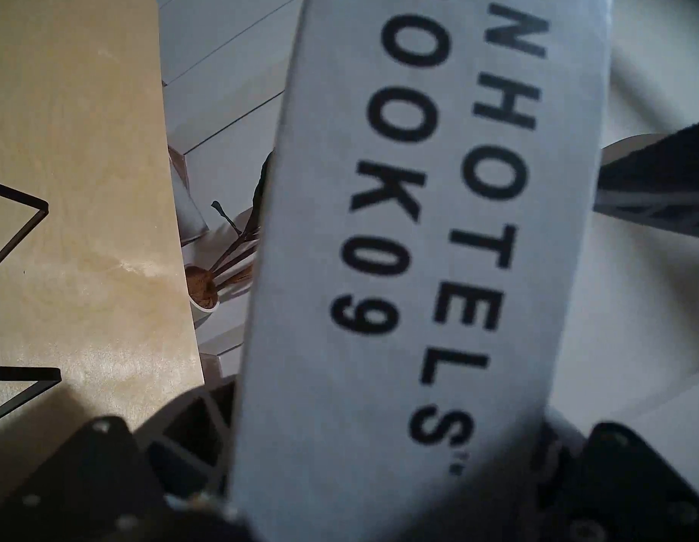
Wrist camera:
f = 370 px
[INFO] lens-to-spot at (652, 43) distance (mm): 1184
[INFO] closer to camera (the spot at (216, 362) vs the white book at (429, 255)): white book at (429, 255)
[INFO] greater camera distance (the spot at (562, 184), the spot at (175, 265)): spot at (175, 265)
[INFO] the white book at (429, 255) → the spot at (652, 43) length (mm): 1870
[INFO] the spot at (323, 424) distance from lens (mm): 57
[INFO] nearer the camera, the spot at (445, 288) or the spot at (78, 76): spot at (445, 288)
